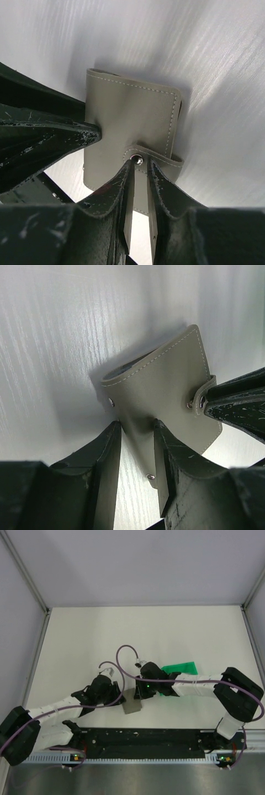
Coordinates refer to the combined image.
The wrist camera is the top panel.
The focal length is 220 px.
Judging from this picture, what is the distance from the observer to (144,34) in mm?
143

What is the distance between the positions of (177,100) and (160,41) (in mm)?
40

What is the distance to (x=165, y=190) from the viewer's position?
90 millimetres

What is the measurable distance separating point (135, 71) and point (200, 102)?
0.168ft

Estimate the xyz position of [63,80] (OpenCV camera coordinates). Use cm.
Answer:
(-6.2, -4.6, 19.9)

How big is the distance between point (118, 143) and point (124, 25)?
83 mm

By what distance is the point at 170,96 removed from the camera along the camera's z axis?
0.14 metres

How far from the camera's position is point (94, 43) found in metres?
0.17

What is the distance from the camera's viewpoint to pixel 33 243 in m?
0.03

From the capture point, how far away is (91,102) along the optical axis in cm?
16.7

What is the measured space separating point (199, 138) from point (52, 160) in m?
0.11

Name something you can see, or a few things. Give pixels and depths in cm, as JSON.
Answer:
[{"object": "snap strap", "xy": [162, 159], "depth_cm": 14.8}, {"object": "card holder", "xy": [129, 116], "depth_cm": 15.2}]

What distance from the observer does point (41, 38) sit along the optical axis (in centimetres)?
19.8

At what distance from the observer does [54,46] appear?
19.2 cm

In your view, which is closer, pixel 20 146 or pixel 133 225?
pixel 20 146

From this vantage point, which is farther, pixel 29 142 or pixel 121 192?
pixel 29 142

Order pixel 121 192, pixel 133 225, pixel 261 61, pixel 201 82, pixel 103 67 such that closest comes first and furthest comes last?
pixel 121 192 → pixel 261 61 → pixel 201 82 → pixel 103 67 → pixel 133 225

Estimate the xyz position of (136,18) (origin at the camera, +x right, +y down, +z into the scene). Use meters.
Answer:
(0.003, -0.076, 0.143)
